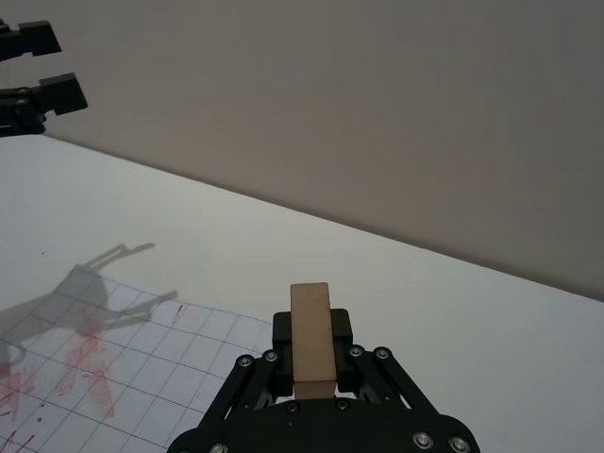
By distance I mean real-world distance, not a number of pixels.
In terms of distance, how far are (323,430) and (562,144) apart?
1.053 ft

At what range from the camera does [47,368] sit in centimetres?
29.2

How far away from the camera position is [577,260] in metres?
0.35

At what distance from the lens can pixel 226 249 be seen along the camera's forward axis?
38.6 cm

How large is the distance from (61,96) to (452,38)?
287 millimetres

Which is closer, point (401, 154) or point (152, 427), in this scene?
point (152, 427)

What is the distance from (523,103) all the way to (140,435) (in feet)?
1.28

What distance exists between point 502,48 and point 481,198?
133 millimetres

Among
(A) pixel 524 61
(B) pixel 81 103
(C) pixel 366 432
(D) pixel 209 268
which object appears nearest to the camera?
(C) pixel 366 432

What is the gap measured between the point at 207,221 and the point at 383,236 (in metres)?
0.20

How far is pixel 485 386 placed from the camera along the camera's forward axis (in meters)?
0.28

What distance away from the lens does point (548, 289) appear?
359 millimetres

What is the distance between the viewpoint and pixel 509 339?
12.37 inches

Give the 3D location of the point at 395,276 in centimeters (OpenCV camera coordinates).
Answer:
(9.0, 4.8, 36.3)

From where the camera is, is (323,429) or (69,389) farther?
(69,389)

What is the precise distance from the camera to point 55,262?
0.37 metres

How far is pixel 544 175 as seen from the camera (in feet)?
1.07

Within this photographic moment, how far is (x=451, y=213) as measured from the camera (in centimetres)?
37.8

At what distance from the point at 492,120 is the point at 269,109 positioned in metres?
0.22

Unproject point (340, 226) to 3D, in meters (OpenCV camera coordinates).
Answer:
(0.041, -0.001, 0.418)

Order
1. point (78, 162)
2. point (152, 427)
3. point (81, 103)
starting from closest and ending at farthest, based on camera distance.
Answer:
point (81, 103), point (152, 427), point (78, 162)

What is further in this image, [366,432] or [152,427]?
[152,427]

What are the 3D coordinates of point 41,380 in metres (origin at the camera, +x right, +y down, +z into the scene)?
(-0.204, 0.120, 0.285)
